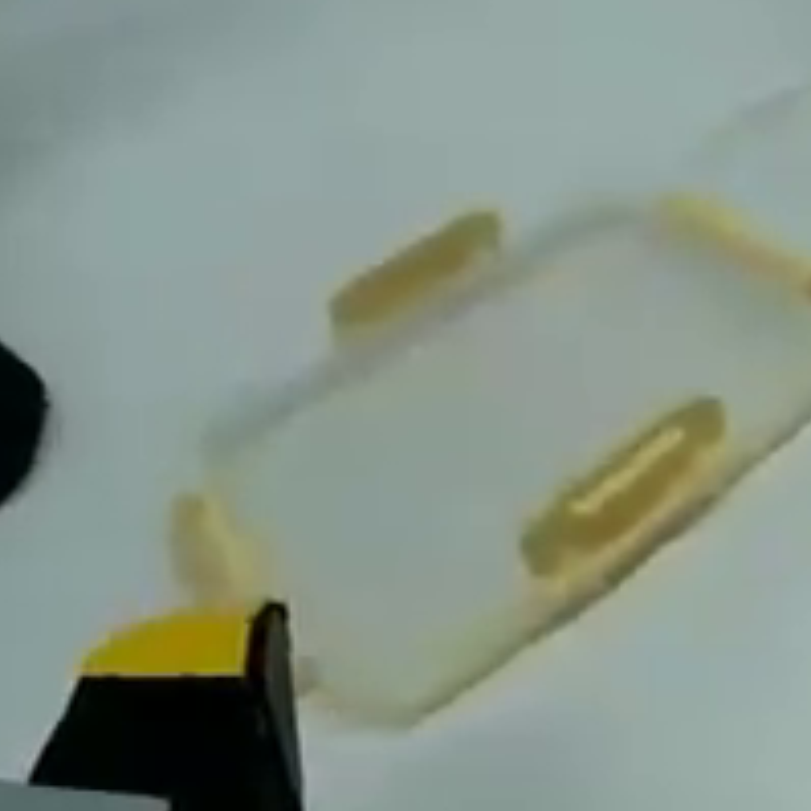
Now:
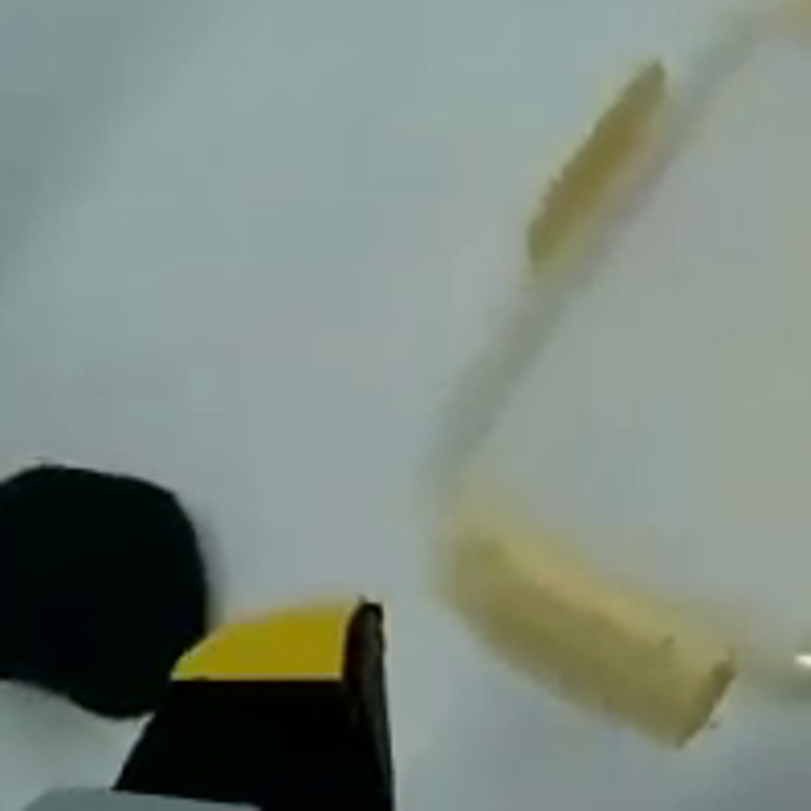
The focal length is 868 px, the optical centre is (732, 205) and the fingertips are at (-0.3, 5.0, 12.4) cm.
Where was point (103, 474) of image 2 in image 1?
[0, 345]
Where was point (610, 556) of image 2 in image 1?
[287, 559]
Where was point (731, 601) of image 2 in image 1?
[350, 629]
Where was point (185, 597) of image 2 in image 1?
[20, 454]
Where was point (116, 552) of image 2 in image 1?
out of view
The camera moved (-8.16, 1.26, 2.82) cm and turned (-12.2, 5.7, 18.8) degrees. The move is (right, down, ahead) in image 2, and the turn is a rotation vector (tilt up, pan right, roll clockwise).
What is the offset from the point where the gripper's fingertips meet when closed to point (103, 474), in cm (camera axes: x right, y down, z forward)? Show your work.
Same point in image 1: (0, 345)
Lens distortion: too large to triangulate
Depth ≈ 18.0 cm
Right of the camera ≈ -17.0 cm
Down from the camera ≈ 7.3 cm
From the fingertips = (right, down, depth) − fingertips = (-17.0, 7.3, 18.0) − (-0.3, 5.0, 12.4) = (-16.7, 2.3, 5.6) cm
Between the fingers? no
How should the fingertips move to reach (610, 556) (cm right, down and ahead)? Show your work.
Same point in image 1: (287, 559)
Lens distortion: too large to triangulate
Depth ≈ 17.5 cm
Right of the camera ≈ -2.6 cm
Down from the camera ≈ 7.6 cm
From the fingertips = (right, down, depth) − fingertips = (-2.6, 7.6, 17.5) − (-0.3, 5.0, 12.4) = (-2.3, 2.6, 5.1) cm
Between the fingers? no
